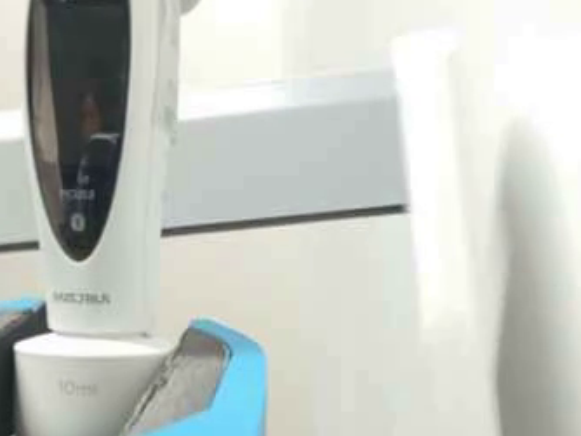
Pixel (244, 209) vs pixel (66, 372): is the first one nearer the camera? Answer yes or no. no
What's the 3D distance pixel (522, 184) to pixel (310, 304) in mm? approx. 270mm
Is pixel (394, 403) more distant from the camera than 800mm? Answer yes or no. no
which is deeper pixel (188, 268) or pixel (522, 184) pixel (188, 268)
